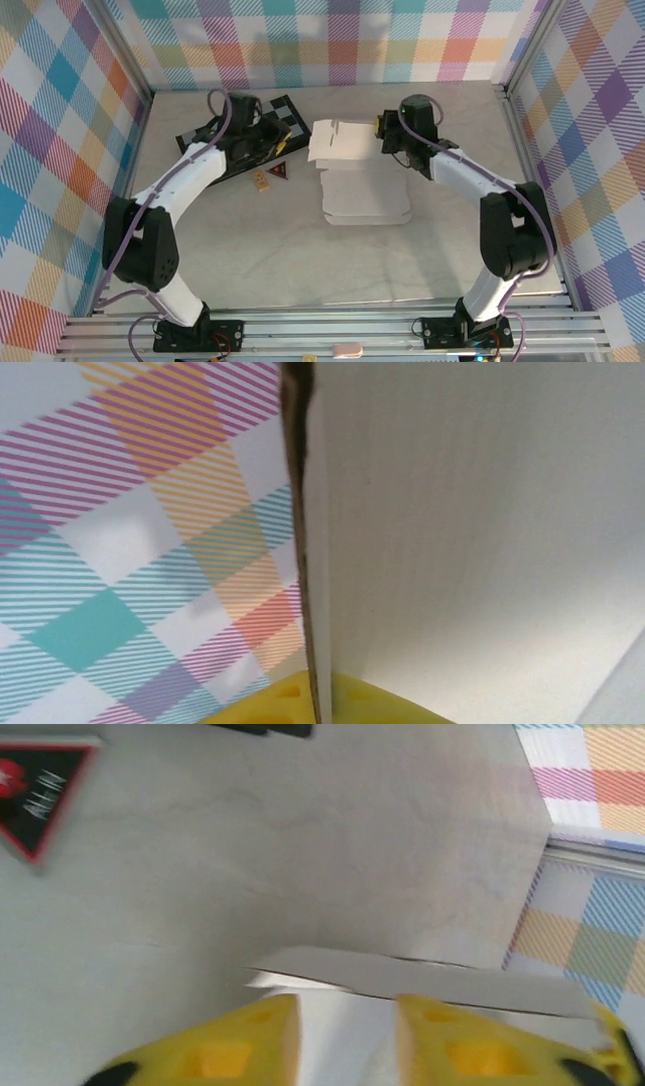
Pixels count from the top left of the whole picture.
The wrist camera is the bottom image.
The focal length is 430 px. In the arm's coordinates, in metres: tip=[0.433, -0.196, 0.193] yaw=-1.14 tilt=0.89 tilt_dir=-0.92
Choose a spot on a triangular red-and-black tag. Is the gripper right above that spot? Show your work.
Triangular red-and-black tag: at (43, 794)
Spot straight below the gripper: (61, 868)
Offset right in the picture ≈ -0.003 m
Offset up in the picture ≈ 0.035 m
Picture right, in the arm's axes = (cos(yaw), sin(yaw)) = (cos(-1.14), sin(-1.14)) = (0.418, -0.909)
Picture up, in the arm's axes = (-sin(yaw), cos(yaw)) = (0.909, 0.418)
Move = offset right · picture right + offset up · picture up = -0.003 · (0.418, -0.909) + 0.035 · (0.909, 0.418) = (0.031, 0.017) m
Target = tip + move = (0.433, -0.196) + (0.031, 0.017) = (0.464, -0.179) m
Distance to move = √(0.031² + 0.017²) = 0.035 m
Lined up (within 0.02 m)? 0.035 ≥ 0.02, so no
